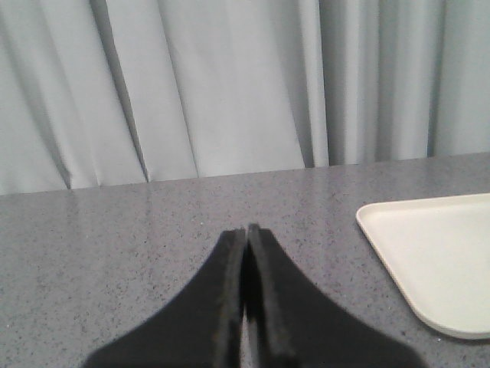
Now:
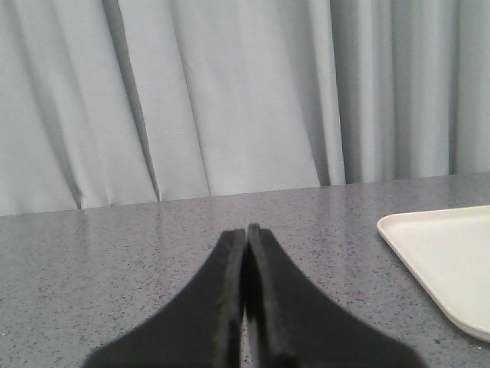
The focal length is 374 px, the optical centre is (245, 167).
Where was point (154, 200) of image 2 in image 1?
[142, 181]
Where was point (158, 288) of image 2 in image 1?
[151, 278]
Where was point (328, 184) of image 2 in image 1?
[312, 166]
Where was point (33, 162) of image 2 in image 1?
[20, 144]
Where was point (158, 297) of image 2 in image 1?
[151, 287]
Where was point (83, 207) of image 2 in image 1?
[73, 187]
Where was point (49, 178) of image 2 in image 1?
[37, 159]
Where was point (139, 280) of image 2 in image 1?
[133, 269]
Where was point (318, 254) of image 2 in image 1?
[300, 243]
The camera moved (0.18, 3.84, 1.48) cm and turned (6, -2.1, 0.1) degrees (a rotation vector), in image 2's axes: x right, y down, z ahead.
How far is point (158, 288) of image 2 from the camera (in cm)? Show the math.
Match in image 1: (151, 278)
Lens distortion: small
With the camera's turn undone = (151, 278) rotated by (-6, 2.1, -0.1) degrees = (162, 321)
Disparity in y = 321 - 288 = 33 px
Pixels from centre = 321 - 167 = 154 px
Depth = (focal length * move down - pixels from centre * move ahead) / disparity = (374 * 3.84 - 154 * 1.48) / 33 = (1436.16 - 227.92) / 33 = 1208.24 / 33 = 36.6 cm
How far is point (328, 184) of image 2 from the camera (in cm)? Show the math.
Match in image 1: (312, 166)
Lens distortion: small
With the camera's turn undone = (312, 166) rotated by (-6, 2.1, -0.1) degrees = (327, 205)
Disparity in y = 205 - 184 = 21 px
Pixels from centre = 205 - 167 = 38 px
Depth = (focal length * move down - pixels from centre * move ahead) / disparity = (374 * 3.84 - 38 * 1.48) / 21 = (1436.16 - 56.24) / 21 = 1379.92 / 21 = 65.7 cm
